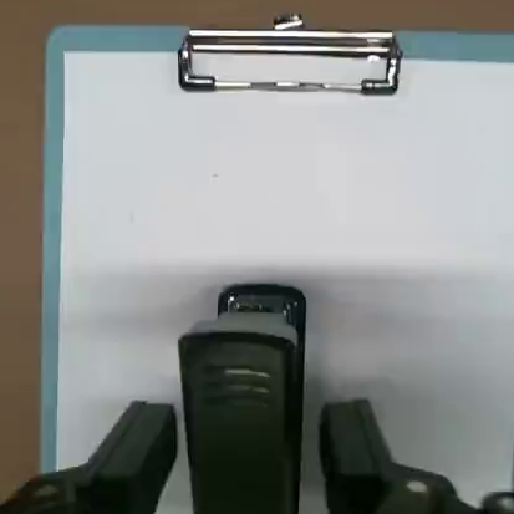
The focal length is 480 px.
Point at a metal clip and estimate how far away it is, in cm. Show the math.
Position in the image: (288, 62)
Opposite edges: (178, 50), (401, 56)
Size in the image = sqrt((401 - 178)^2 + (56 - 50)^2) = 223 px
Actual size ≈ 9.5 cm
Distance = focal length * actual size / size in the image = 480 * 9.5 / 223 = 20.4 cm
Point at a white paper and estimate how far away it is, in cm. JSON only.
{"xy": [290, 174], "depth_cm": 21.3}
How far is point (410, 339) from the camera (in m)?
0.215
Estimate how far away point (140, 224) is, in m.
0.216
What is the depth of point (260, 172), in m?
0.213
